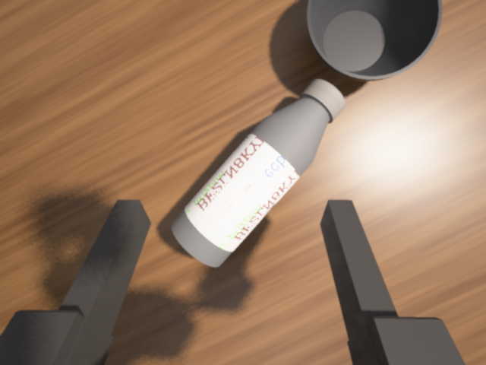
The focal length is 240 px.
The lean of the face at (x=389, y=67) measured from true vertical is 31°.
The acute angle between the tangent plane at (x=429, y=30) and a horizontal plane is 74°.
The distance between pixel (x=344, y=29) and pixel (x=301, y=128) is 10.4 centimetres.
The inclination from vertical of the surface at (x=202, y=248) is 78°.
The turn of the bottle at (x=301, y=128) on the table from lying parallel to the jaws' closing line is 48°.
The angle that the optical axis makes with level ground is 87°.
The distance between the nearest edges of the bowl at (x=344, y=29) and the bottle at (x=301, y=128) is 1.0 centimetres.
